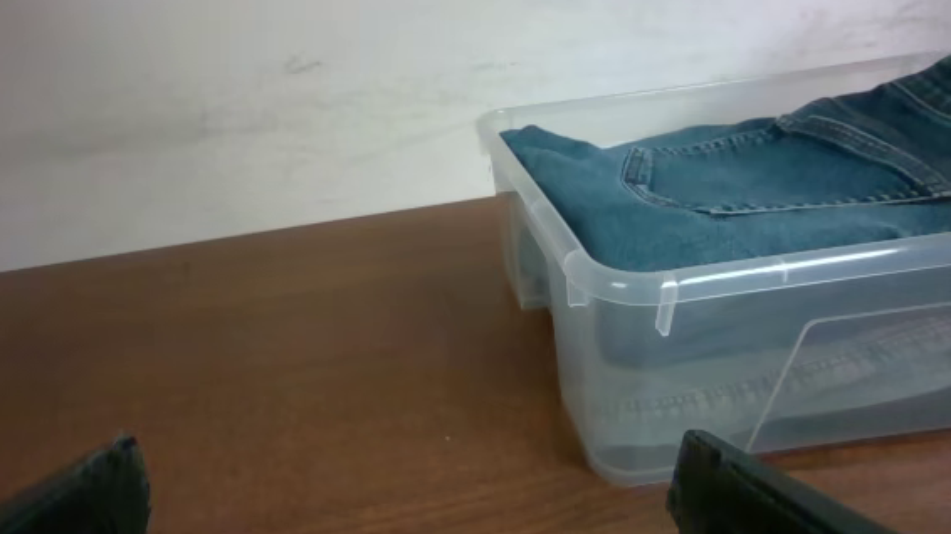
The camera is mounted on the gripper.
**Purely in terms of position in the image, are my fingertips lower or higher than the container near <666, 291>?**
lower

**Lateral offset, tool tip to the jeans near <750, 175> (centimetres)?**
21.8 centimetres to the right

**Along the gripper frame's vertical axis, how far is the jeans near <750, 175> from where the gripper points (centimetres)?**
2.8 centimetres down

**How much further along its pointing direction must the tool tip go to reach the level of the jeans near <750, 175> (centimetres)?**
about 27.5 centimetres

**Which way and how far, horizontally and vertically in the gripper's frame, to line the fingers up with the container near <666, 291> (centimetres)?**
9.6 centimetres to the right and 2.7 centimetres down

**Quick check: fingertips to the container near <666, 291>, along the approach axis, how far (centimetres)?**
about 11.2 centimetres

